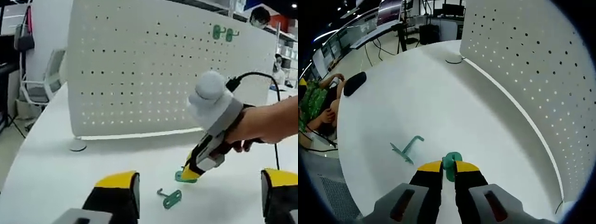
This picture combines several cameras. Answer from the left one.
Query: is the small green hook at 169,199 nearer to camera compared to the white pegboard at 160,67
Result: Yes
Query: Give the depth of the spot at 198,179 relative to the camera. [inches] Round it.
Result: 13 inches
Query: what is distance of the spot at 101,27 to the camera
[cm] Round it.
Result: 37 centimetres
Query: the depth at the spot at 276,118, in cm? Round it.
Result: 18 centimetres
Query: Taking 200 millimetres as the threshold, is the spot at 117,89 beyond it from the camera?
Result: Yes
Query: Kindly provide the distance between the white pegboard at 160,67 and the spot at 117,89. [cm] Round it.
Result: 12 centimetres
